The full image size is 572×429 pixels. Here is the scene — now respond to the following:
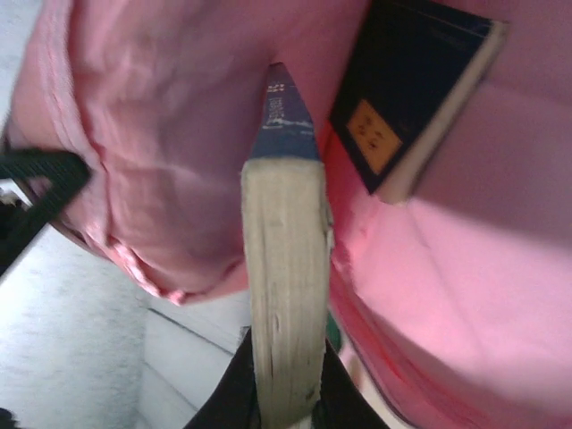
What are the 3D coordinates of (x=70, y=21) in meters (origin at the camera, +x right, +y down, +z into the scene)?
(-0.082, -0.073, 0.131)

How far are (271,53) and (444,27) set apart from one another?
0.118 m

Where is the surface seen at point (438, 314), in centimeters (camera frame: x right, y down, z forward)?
(9.3, 6.2, 21.4)

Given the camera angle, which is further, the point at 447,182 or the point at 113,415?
the point at 113,415

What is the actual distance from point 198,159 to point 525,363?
0.188 meters

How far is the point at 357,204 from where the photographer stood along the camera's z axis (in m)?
0.306

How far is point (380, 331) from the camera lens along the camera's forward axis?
280 millimetres

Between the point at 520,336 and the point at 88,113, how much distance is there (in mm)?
221

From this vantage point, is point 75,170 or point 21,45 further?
point 21,45

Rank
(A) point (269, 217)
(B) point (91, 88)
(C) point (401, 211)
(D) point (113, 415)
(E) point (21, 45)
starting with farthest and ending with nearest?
(D) point (113, 415) > (E) point (21, 45) > (C) point (401, 211) > (B) point (91, 88) > (A) point (269, 217)

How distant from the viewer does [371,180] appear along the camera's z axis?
0.918 feet

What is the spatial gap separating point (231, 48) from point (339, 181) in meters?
0.194

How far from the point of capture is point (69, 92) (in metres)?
0.138

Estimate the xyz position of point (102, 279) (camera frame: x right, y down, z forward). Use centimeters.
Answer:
(-35.7, 12.6, 67.0)

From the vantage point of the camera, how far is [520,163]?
16.5 cm

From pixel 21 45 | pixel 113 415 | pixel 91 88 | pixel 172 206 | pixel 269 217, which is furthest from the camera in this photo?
pixel 113 415

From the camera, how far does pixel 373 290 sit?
28.6cm

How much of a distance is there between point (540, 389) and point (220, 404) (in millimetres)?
168

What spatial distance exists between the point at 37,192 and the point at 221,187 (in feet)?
0.281

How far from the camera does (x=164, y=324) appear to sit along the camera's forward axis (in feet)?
2.420

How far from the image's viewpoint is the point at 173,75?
154 millimetres

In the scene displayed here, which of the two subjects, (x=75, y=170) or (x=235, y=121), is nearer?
(x=75, y=170)

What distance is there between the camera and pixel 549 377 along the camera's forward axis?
156 millimetres
